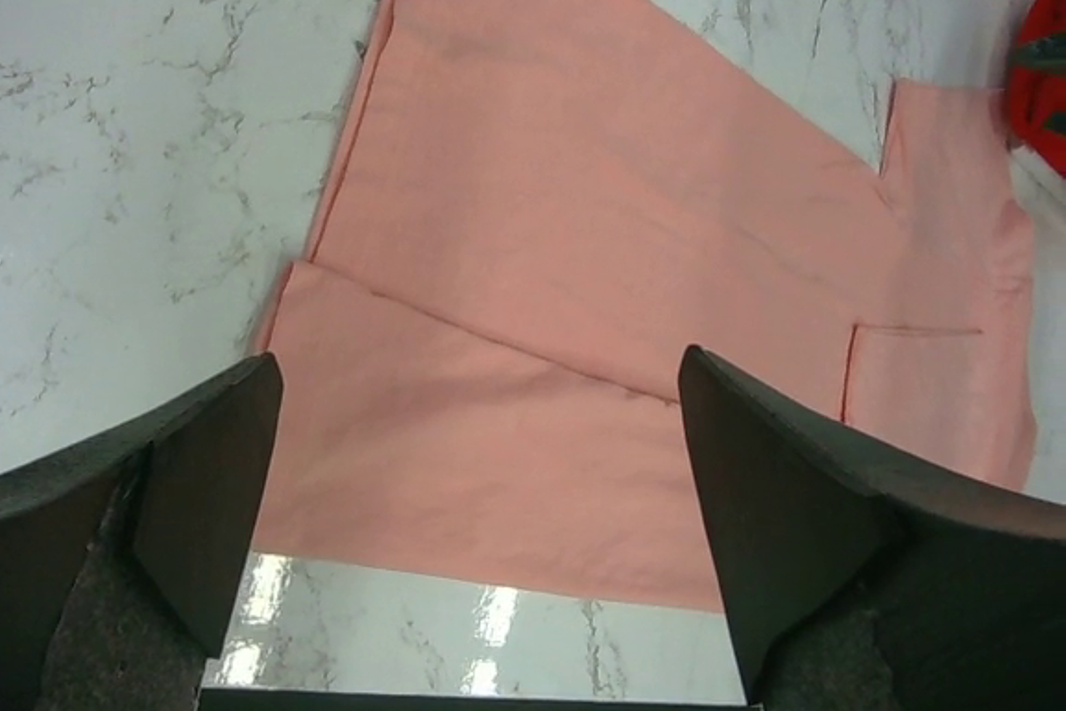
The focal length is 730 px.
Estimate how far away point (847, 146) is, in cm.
51.9
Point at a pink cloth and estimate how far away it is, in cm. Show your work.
Location: (571, 198)
Endpoints: (619, 599), (700, 40)
Size in the image = √((700 - 619)² + (599 - 40)²) = 565 px
Actual size ≈ 33.4 cm
Depth = focal length × actual size / size in the image = 730 × 33.4 / 565 = 43.2 cm
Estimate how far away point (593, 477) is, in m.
0.397
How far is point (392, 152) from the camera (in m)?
0.339
